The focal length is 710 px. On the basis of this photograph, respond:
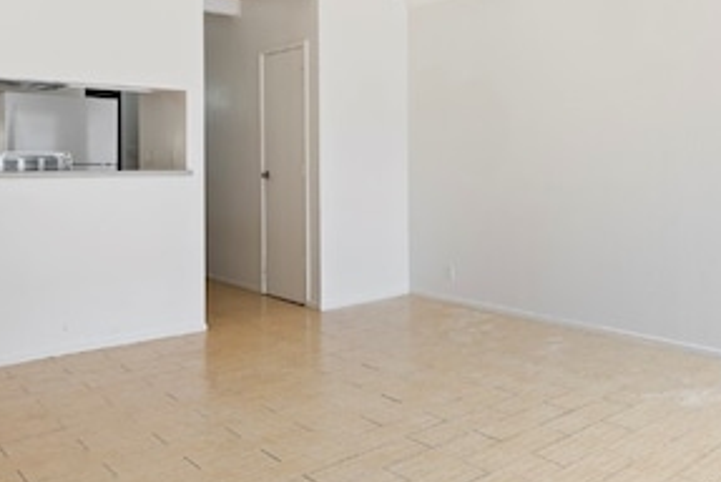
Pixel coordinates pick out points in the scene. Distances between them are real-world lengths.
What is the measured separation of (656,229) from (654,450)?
1889 millimetres

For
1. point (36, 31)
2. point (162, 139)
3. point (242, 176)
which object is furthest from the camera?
point (242, 176)

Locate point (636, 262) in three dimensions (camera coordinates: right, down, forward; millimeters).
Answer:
(1832, 126, 4632)

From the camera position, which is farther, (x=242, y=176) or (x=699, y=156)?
(x=242, y=176)

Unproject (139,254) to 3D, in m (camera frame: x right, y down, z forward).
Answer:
(-1.44, 0.07, 4.80)

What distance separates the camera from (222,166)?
6.92m

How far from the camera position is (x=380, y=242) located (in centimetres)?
612

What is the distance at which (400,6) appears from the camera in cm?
599

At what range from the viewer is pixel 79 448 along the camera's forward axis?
124 inches

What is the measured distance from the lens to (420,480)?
2780 mm

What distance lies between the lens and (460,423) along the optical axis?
132 inches

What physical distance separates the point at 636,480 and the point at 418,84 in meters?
4.09

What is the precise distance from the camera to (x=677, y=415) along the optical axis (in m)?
3.38

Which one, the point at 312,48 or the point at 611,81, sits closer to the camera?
the point at 611,81

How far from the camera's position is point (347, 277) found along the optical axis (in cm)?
590

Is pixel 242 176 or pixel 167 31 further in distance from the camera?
pixel 242 176

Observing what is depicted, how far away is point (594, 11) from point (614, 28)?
0.21m

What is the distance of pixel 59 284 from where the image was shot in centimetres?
448

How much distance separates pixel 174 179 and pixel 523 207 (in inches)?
99.9

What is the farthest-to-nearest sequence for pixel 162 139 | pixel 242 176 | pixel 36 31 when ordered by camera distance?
pixel 242 176, pixel 162 139, pixel 36 31

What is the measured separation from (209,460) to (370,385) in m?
1.11

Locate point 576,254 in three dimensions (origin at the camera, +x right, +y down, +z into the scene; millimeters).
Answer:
(1541, 81, 4995)

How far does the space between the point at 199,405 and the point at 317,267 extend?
2.26 meters
